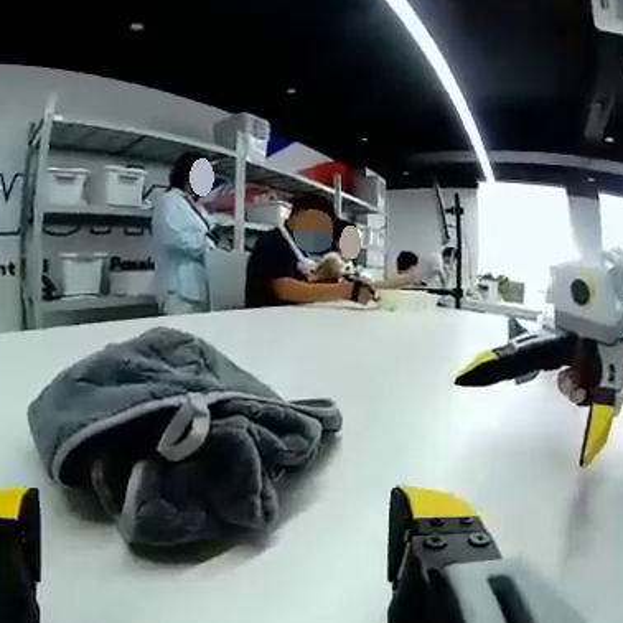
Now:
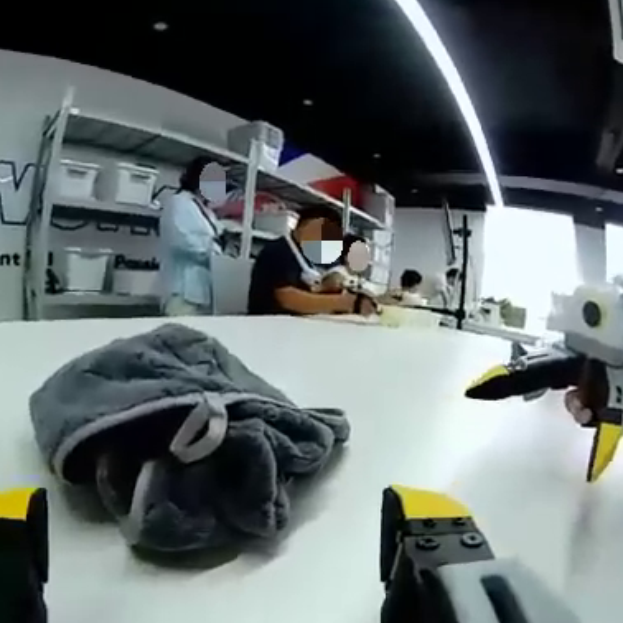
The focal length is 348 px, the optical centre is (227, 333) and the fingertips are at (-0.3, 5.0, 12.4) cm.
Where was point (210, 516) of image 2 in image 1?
[199, 511]
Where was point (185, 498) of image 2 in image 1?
[175, 494]
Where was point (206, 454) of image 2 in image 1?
[190, 452]
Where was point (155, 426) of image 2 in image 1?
[144, 427]
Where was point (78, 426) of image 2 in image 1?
[72, 431]
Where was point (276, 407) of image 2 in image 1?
[259, 404]
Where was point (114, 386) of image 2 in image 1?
[105, 392]
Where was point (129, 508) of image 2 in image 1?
[122, 506]
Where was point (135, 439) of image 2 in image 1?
[126, 441]
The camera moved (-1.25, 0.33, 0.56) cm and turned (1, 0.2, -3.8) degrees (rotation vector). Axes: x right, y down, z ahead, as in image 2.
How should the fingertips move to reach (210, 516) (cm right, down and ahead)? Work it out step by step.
Match in image 1: (199, 511)
Lens distortion: too large to triangulate
Estimated depth ≈ 15.0 cm
Right of the camera ≈ -0.8 cm
Down from the camera ≈ 8.8 cm
Offset = (right, down, depth) - fingertips = (-0.8, 8.8, 15.0) - (-0.3, 5.0, 12.4) = (-0.5, 3.8, 2.6) cm
Between the fingers? no
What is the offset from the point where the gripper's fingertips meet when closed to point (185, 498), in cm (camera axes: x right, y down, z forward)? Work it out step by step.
Match in image 1: (175, 494)
Lens distortion: too large to triangulate
Estimated depth ≈ 15.3 cm
Right of the camera ≈ -2.0 cm
Down from the camera ≈ 7.9 cm
Offset = (right, down, depth) - fingertips = (-2.0, 7.9, 15.3) - (-0.3, 5.0, 12.4) = (-1.7, 2.9, 2.9) cm
Between the fingers? no
